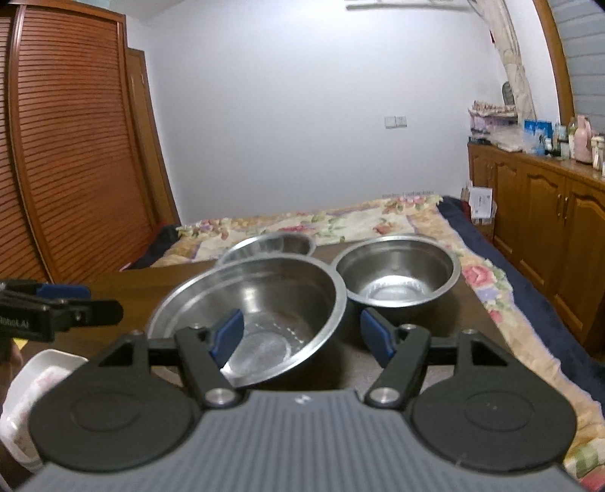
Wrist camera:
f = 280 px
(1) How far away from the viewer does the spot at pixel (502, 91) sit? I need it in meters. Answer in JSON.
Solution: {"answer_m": 1.463}
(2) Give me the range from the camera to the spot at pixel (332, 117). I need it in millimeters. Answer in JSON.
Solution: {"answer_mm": 1819}
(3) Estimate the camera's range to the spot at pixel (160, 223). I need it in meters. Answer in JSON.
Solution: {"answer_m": 1.307}
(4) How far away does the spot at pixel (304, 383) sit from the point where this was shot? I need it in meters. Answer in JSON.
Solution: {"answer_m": 0.193}
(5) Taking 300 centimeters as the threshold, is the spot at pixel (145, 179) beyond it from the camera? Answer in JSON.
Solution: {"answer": false}
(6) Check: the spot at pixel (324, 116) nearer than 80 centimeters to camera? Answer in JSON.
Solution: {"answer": false}
